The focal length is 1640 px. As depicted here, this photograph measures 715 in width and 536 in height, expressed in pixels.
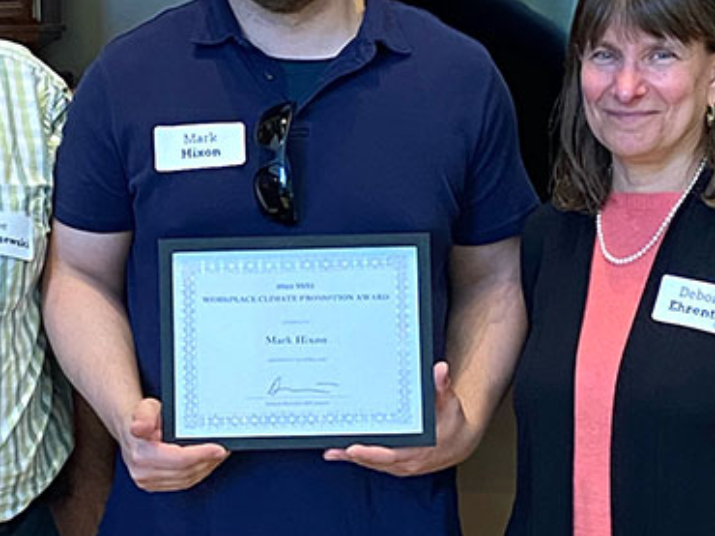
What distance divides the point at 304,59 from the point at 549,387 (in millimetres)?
435

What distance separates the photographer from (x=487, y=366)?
72.2 inches

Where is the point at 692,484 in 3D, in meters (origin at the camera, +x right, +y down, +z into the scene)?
(0.32, 0.21, 1.62)

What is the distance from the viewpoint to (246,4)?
5.79 ft

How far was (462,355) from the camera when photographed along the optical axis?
186cm

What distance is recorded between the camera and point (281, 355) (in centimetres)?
171

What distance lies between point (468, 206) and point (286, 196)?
23 cm

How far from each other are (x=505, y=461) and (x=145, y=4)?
872 millimetres

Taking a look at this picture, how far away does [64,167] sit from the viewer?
182 cm

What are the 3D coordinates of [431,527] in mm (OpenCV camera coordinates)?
(79, 277, 1767)

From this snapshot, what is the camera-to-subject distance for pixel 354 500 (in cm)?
175

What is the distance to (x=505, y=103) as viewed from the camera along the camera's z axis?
72.3 inches

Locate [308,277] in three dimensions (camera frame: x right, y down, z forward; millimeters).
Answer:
(-51, 10, 1702)

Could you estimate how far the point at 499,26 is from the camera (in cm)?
228

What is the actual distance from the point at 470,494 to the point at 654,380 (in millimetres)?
934

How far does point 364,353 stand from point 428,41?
0.35 m

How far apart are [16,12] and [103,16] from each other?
0.20 meters

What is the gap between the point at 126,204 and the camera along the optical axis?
180 cm
